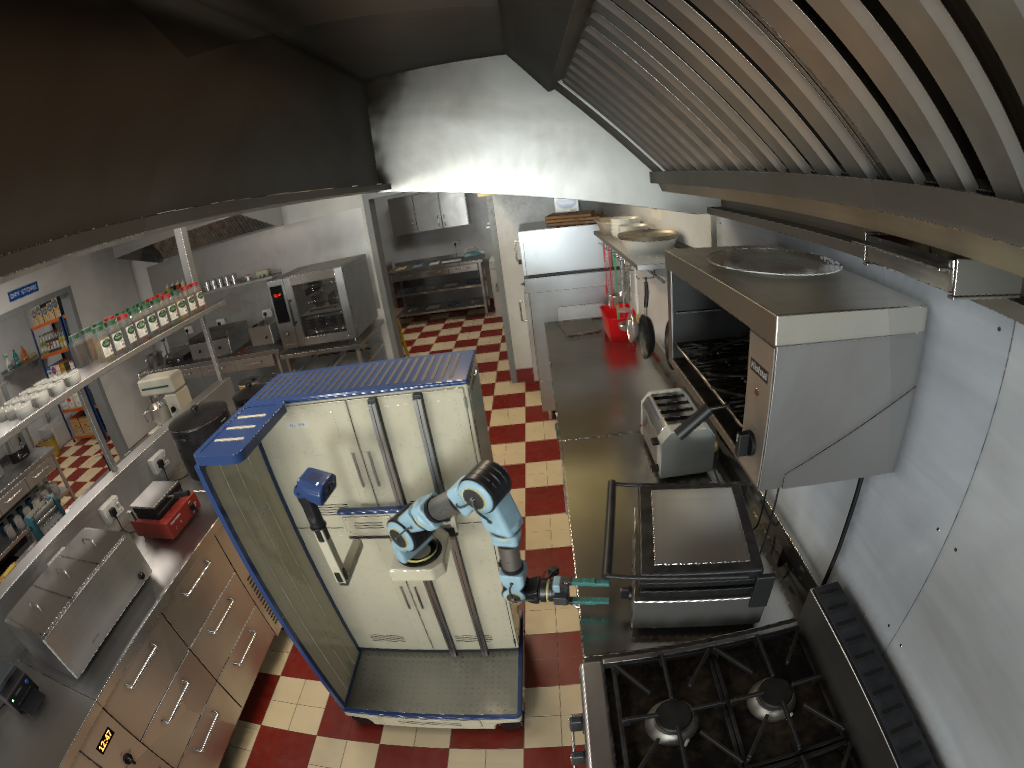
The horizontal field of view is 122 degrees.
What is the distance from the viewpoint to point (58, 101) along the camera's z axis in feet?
0.96

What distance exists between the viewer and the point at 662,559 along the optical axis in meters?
1.08

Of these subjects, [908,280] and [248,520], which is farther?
[248,520]

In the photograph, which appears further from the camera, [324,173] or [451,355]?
[451,355]

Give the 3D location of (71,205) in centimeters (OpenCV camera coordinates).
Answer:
(-48.2, -19.6, 34.5)

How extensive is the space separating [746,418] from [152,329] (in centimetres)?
260.1

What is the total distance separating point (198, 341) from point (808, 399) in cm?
513.9

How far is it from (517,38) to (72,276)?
523.3 centimetres

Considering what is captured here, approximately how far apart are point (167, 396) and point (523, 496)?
97.17 inches

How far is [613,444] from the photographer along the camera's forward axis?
2.00m

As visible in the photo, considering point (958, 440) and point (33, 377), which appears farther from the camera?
point (33, 377)

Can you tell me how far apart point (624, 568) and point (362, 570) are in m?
0.98

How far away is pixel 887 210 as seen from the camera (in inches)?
16.29

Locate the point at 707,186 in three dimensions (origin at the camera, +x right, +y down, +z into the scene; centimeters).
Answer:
(45.0, -45.4, 98.3)

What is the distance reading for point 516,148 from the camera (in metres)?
1.44

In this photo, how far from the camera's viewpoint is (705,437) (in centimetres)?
163.1

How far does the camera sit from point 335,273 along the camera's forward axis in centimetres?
377.0

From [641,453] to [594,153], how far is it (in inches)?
46.01

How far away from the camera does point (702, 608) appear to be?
1051 millimetres

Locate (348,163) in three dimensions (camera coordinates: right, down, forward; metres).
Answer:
(-0.464, -0.626, 1.217)

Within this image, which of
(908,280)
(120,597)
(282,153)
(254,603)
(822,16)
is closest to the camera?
(822,16)

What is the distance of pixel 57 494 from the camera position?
8.894ft

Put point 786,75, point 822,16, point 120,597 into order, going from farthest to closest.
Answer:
1. point 120,597
2. point 786,75
3. point 822,16
